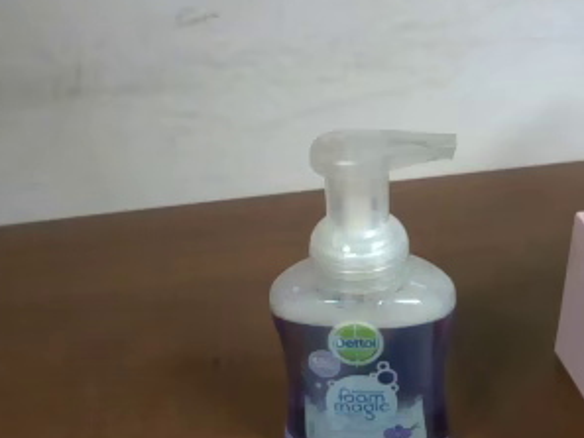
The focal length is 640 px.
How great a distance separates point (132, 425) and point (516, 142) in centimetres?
45.6

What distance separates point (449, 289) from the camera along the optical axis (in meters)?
0.273

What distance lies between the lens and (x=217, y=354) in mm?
407

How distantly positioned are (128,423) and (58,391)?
0.060 m

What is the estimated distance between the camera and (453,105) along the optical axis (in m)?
0.609

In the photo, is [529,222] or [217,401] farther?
[529,222]

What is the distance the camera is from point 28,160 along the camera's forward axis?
0.607m

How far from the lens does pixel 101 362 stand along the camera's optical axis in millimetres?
410

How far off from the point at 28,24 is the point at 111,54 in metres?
0.071

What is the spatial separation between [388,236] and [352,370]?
2.44 inches

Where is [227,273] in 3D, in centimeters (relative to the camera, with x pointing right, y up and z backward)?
(-5.1, -4.4, -50.0)

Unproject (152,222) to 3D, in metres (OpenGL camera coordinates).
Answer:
(-0.131, -0.005, -0.603)

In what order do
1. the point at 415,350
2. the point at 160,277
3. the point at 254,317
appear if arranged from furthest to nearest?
the point at 160,277, the point at 254,317, the point at 415,350

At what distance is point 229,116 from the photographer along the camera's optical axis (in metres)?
0.602

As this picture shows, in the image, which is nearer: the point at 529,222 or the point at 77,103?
the point at 529,222

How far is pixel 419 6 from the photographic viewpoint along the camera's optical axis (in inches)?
22.49

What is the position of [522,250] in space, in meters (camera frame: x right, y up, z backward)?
(0.178, -0.025, -0.491)

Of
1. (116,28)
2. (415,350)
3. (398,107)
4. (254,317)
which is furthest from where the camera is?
(398,107)

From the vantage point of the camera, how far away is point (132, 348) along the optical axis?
1.380 ft

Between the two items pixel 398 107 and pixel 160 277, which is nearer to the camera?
pixel 160 277

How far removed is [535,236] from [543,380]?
0.589ft

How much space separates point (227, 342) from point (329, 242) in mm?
181

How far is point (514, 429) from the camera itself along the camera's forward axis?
1.059 ft
